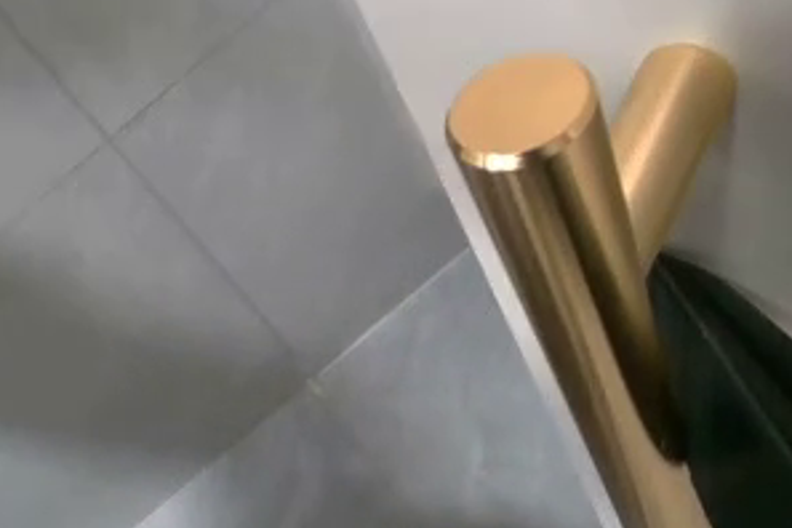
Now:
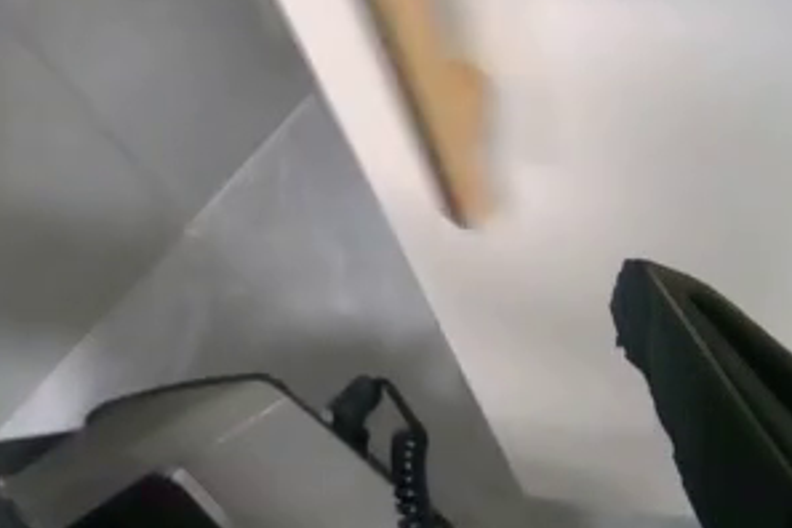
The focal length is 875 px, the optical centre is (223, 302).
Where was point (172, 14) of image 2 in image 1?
[321, 161]
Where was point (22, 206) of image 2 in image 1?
[139, 349]
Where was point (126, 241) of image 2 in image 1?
[245, 385]
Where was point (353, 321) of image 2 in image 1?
out of view
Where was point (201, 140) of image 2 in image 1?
[338, 287]
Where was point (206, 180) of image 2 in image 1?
[339, 328]
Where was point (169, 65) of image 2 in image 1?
[312, 212]
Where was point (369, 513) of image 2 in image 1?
out of view
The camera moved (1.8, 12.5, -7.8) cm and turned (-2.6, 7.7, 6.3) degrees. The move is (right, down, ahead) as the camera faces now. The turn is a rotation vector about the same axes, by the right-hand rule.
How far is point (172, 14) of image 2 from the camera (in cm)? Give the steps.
Match in image 1: (321, 161)
Lens distortion: small
Without the rotation = (321, 161) rotated by (2.6, -7.7, -6.3) degrees = (185, 117)
Shift in y = 117 - 14 = 103 px
Pixels from centre = 117 - 302 = -185 px
Depth = (focal length · move down - pixels from centre · move ahead) / shift = (875 · 12.5 - (-185) · (-7.8)) / 103 = (10937.5 - 1443) / 103 = 9494.5 / 103 = 92.2 cm
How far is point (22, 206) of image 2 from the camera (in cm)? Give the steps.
Match in image 1: (139, 349)
Lens distortion: small
Without the rotation = (139, 349) rotated by (2.6, -7.7, -6.3) degrees = (22, 326)
Shift in y = 326 - 206 = 120 px
Pixels from centre = 326 - 302 = 24 px
Depth = (focal length · move down - pixels from centre · move ahead) / shift = (875 · 12.5 - 24 · (-7.8)) / 120 = (10937.5 - (-187.2)) / 120 = 11124.7 / 120 = 92.7 cm
